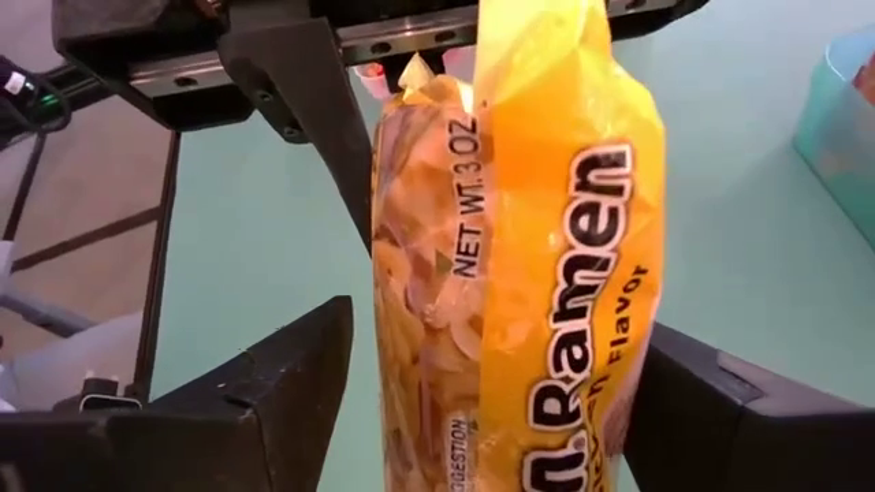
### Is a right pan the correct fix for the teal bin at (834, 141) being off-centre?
yes

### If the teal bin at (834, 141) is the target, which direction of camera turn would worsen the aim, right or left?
left

